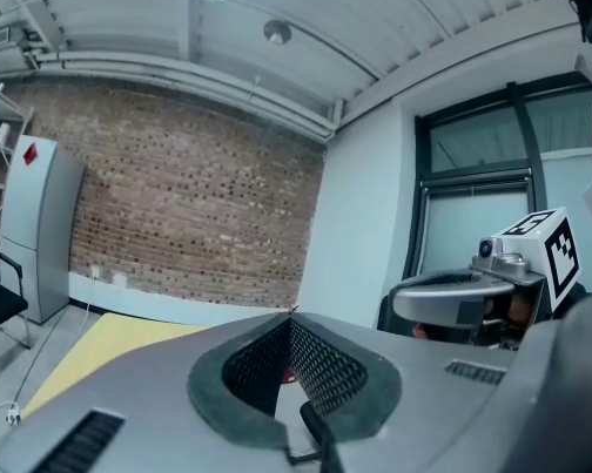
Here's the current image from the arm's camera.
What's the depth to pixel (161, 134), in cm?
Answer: Roughly 136.0 cm.
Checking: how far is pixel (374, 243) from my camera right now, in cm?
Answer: 136.8 cm or so.
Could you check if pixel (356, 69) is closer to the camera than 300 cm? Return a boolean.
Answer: true
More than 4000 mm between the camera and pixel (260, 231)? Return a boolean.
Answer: false
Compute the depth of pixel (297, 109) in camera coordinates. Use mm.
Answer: About 1569 mm from the camera.
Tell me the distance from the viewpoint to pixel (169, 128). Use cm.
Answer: Its depth is about 138.8 cm.
